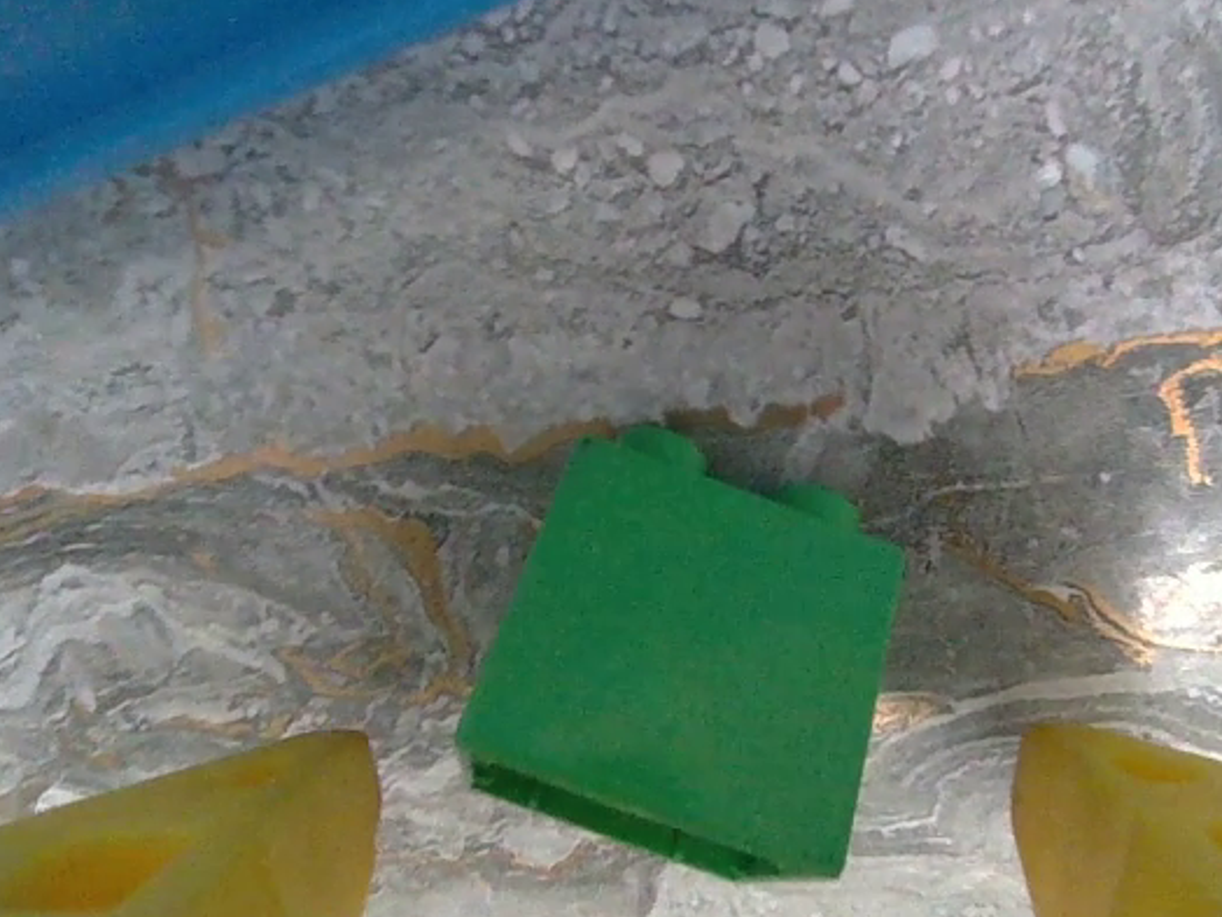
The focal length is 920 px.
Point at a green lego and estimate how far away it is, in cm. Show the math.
Position in the image: (679, 684)
Opposite edges: (518, 590), (871, 717)
Size in the image = √((871 − 518)² + (717 − 590)²) = 375 px
Actual size ≈ 3.1 cm
Depth = focal length × actual size ÷ size in the image = 920 × 3.1 ÷ 375 = 7.6 cm
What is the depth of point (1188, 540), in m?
0.092
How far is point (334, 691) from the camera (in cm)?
10.6
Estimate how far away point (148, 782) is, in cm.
7.8
